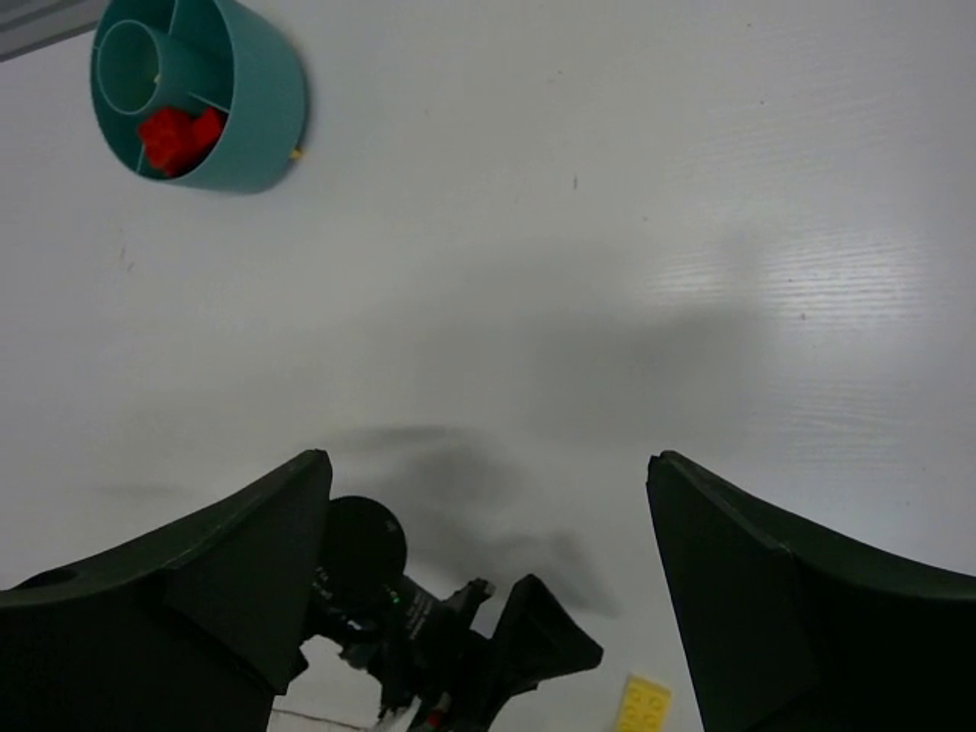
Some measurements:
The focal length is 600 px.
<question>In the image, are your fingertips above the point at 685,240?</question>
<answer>No.</answer>
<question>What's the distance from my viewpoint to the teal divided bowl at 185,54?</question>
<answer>Depth: 42.5 centimeters.</answer>
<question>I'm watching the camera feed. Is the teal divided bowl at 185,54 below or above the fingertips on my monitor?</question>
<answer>The teal divided bowl at 185,54 appears above the fingertips in the picture.</answer>
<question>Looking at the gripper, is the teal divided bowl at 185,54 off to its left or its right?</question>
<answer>Left!</answer>
